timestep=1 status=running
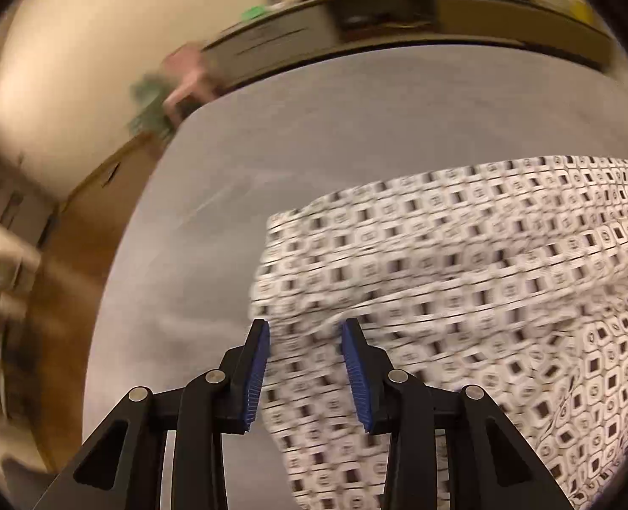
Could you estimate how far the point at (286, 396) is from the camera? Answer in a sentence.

The point at (286, 396) appears at a camera distance of 13.2 centimeters.

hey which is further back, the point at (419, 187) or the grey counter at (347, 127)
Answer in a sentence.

Between the point at (419, 187) and the grey counter at (347, 127), the greater distance from the camera belongs to the grey counter at (347, 127).

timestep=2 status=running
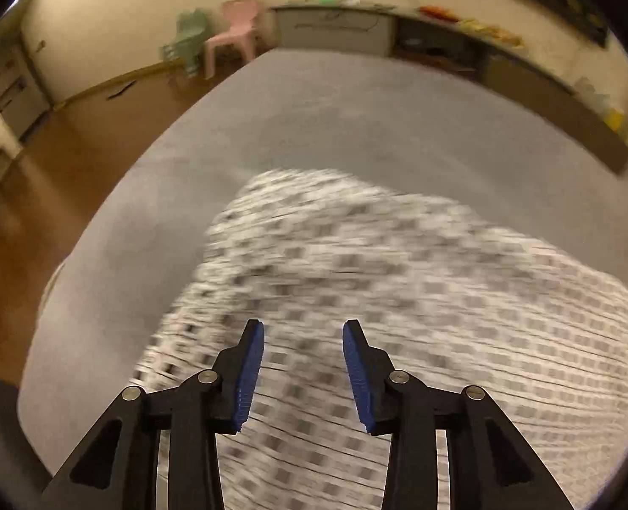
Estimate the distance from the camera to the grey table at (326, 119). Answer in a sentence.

Along the camera's viewing axis, the grey table at (326, 119) is 27.2 centimeters out.

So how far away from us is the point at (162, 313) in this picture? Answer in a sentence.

The estimated depth of the point at (162, 313) from the camera is 17.2 centimeters.

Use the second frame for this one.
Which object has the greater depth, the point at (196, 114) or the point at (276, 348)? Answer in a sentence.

Given the point at (196, 114) and the point at (276, 348), the farther one from the lens is the point at (196, 114).

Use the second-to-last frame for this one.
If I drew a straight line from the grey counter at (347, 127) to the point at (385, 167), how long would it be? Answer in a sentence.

The actual distance between the grey counter at (347, 127) and the point at (385, 167) is close to 6.8 centimeters.

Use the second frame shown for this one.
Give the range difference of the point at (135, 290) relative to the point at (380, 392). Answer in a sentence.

Measured from the camera, the point at (135, 290) sits behind the point at (380, 392) by 11.0 centimeters.

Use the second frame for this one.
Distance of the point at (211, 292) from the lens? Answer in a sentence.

The range from the camera to the point at (211, 292) is 17.2 centimeters.

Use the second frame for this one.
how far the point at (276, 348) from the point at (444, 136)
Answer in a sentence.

Between the point at (276, 348) and the point at (444, 136), the distance is 28.3 centimeters.

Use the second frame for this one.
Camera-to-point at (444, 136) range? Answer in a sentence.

The distance from the camera to the point at (444, 136) is 25.7 centimeters.

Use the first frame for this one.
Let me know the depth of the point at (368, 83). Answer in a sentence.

The range from the camera to the point at (368, 83) is 25.1 centimeters.

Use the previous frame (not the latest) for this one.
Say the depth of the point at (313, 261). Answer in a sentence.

In camera coordinates, the point at (313, 261) has a depth of 16.9 centimeters.

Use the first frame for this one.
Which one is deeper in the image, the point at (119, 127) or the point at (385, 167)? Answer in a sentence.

Between the point at (385, 167) and the point at (119, 127), the greater distance from the camera belongs to the point at (119, 127).

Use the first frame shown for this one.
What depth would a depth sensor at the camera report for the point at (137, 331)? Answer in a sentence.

Measured from the camera, the point at (137, 331) is 21.1 centimeters away.

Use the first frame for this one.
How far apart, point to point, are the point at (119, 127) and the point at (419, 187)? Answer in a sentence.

Taking depth into account, the point at (119, 127) and the point at (419, 187) are 291.1 centimeters apart.

